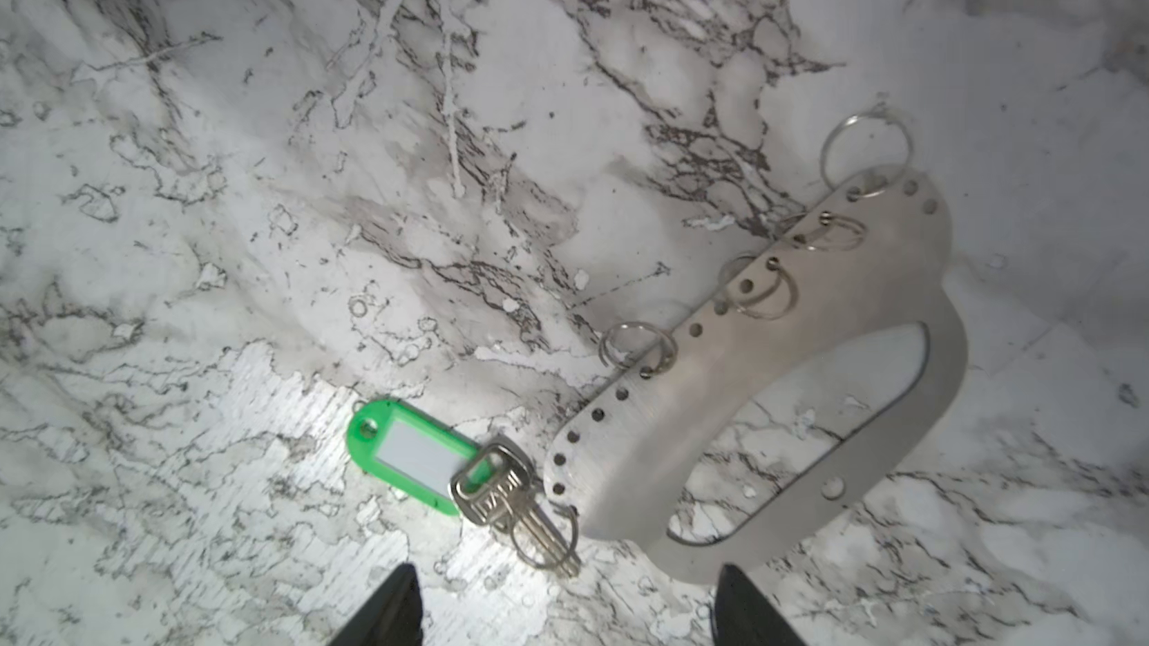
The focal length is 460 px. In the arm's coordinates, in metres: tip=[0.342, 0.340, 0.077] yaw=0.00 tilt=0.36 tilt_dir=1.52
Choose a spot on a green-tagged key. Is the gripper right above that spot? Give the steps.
Green-tagged key: pixel (503, 498)
Going straight down, the gripper lands at: (563, 470)
Error right in the image ~ -0.021 m
Error up in the image ~ -0.010 m
Image right, in the arm's axes = (cos(yaw), sin(yaw)) = (cos(0.00), sin(0.00)) = (1.000, 0.000)
Image up, in the arm's axes = (-sin(yaw), cos(yaw)) = (0.000, 1.000)
Move = error right * image right + error up * image up = -0.021 * (1.000, 0.000) + (-0.010) * (0.000, 1.000) = (-0.021, -0.010) m
New position = tip + move = (0.342, 0.340) + (-0.021, -0.010) = (0.321, 0.330) m
Length of the move = sqrt((-0.021)**2 + (-0.010)**2) = 0.023 m
Lined up (within 0.02 m)? 0.023 >= 0.02, so no
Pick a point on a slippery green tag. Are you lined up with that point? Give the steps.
Slippery green tag: pixel (416, 451)
Going straight down, the gripper lands at: (563, 470)
Error right in the image ~ -0.048 m
Error up in the image ~ 0.006 m
Image right, in the arm's axes = (cos(yaw), sin(yaw)) = (cos(0.00), sin(0.00)) = (1.000, 0.000)
Image up, in the arm's axes = (-sin(yaw), cos(yaw)) = (0.000, 1.000)
Move = error right * image right + error up * image up = -0.048 * (1.000, 0.000) + 0.006 * (0.000, 1.000) = (-0.048, 0.006) m
New position = tip + move = (0.342, 0.340) + (-0.048, 0.006) = (0.294, 0.346) m
Length of the move = sqrt((-0.048)**2 + 0.006**2) = 0.048 m
Lined up (within 0.02 m)? 0.048 >= 0.02, so no
